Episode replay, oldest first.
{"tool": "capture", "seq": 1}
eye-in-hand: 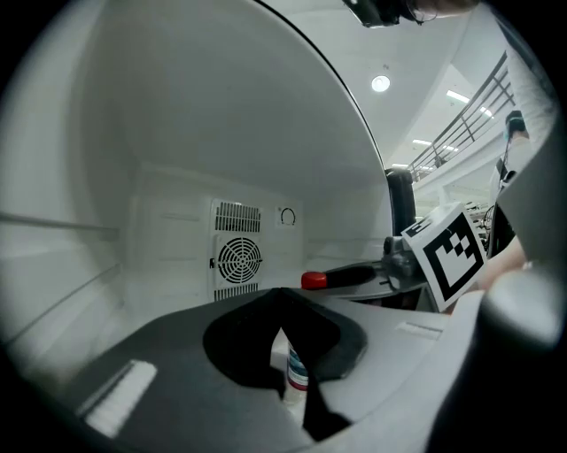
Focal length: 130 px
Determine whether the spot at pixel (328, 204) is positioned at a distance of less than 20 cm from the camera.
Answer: Nope.
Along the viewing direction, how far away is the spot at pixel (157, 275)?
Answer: Depth: 14.5 cm.
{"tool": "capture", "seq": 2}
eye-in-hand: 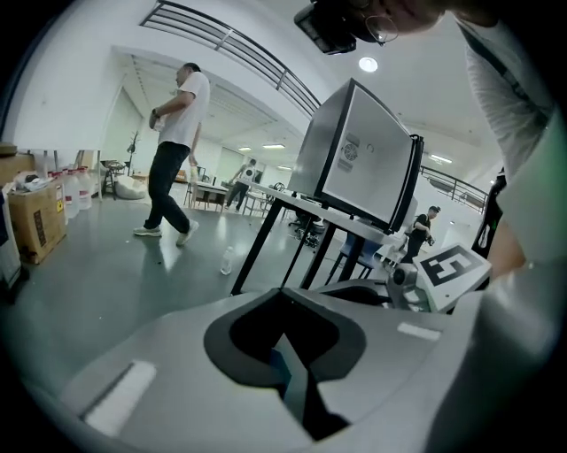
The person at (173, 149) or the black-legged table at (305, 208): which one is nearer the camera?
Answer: The black-legged table is in front.
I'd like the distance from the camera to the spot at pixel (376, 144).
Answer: 57.3 cm or so.
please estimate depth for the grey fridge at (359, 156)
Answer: Around 59.3 cm.
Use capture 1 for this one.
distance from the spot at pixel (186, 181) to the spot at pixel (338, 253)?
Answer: ~31.5 cm
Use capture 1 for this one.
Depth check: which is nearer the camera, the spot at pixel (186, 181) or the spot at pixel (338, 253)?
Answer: The closer one is the spot at pixel (186, 181).
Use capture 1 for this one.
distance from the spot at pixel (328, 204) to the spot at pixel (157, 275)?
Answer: 34.7 cm or so.
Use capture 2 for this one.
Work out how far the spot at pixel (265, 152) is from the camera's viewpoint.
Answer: Estimated at 502.9 cm.
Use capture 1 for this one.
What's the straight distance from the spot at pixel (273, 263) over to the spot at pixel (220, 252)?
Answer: Somewhere around 11.8 cm.
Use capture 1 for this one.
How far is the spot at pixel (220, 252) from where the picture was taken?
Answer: Estimated at 20.8 cm.
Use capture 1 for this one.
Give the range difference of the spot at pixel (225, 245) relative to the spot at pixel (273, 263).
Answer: Just about -6.6 cm.
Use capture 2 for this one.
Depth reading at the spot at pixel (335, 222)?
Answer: 21.1 cm from the camera.
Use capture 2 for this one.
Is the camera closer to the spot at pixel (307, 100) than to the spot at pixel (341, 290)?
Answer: Nope.
